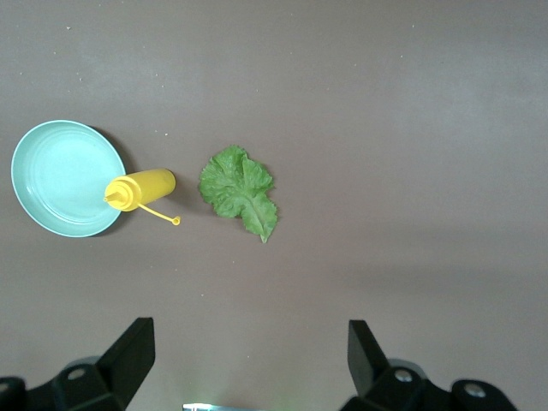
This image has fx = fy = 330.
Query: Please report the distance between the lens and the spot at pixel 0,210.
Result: 59.7 centimeters
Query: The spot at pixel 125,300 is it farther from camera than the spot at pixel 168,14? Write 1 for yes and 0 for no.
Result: 1
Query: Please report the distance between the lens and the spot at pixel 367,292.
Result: 59.4 centimeters
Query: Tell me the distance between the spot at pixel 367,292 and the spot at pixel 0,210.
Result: 68.2 centimeters
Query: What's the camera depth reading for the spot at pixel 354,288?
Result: 59.3 centimeters
